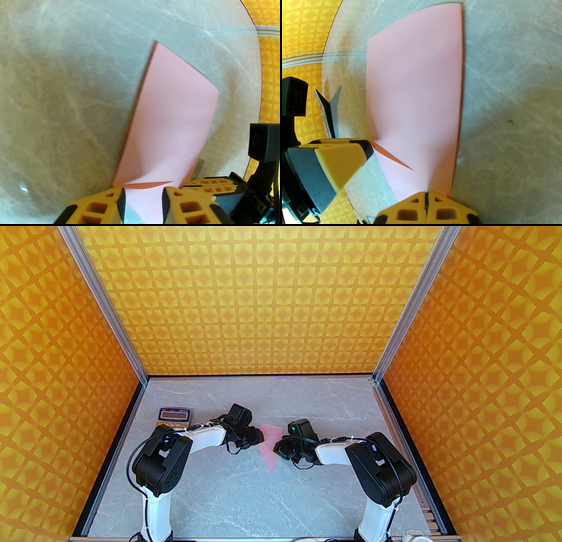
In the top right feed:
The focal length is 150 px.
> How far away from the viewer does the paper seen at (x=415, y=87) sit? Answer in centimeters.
Approximately 8.2 cm.
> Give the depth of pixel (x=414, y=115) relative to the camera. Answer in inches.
Approximately 3.4 in.
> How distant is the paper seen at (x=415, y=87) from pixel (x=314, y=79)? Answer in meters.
Approximately 0.717 m.
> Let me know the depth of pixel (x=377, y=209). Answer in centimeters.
Approximately 20.0 cm.
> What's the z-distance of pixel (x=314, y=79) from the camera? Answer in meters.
Approximately 0.526 m.
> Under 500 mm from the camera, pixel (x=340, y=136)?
Yes.
